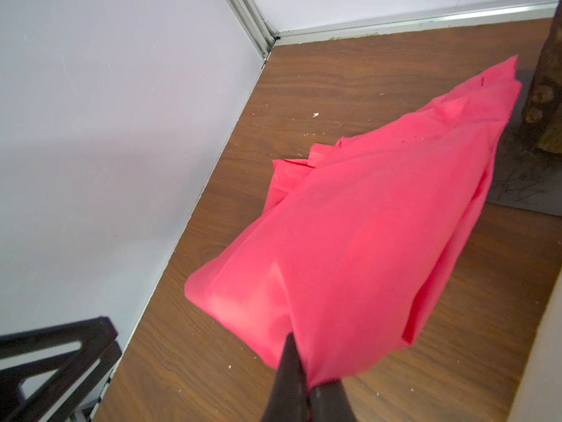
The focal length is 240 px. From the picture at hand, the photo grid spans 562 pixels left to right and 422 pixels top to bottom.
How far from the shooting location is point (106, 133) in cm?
35.3

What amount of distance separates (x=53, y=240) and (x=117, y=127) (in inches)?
6.66

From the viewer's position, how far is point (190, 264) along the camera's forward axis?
0.38 metres

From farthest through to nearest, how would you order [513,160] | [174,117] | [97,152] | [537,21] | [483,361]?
1. [174,117]
2. [97,152]
3. [537,21]
4. [513,160]
5. [483,361]

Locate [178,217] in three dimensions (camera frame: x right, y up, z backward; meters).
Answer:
(-0.192, -0.011, -0.454)

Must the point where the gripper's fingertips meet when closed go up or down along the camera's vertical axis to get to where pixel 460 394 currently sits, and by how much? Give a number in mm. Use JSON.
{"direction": "down", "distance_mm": 85}

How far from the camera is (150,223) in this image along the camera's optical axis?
16.47 inches

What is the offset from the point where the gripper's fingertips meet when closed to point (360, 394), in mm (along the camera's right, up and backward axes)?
(70, -106, -119)

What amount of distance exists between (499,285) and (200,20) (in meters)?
0.54

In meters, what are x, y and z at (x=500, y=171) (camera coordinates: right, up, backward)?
(0.209, 0.035, -0.218)

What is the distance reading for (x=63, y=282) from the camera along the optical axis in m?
0.35

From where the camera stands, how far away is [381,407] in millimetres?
203

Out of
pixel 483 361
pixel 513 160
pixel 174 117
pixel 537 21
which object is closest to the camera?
pixel 483 361

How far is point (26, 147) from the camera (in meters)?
0.29

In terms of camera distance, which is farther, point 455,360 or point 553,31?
point 455,360

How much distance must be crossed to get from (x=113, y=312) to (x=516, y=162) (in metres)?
0.57

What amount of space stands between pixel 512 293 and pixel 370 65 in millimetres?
320

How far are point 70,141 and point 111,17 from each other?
0.17m

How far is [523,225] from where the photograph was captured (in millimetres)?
199

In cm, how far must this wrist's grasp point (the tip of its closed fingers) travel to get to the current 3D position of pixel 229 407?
24.2

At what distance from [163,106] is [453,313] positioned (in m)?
0.47

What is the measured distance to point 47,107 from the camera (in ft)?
0.99

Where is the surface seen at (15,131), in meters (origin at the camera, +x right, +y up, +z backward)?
(-0.308, 0.086, -0.287)

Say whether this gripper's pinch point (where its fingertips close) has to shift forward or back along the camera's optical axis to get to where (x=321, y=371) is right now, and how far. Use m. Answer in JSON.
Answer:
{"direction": "back", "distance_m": 0.023}

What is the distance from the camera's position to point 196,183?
46.9 centimetres

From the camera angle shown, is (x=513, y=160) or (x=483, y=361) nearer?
(x=483, y=361)

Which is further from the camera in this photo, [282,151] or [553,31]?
[282,151]
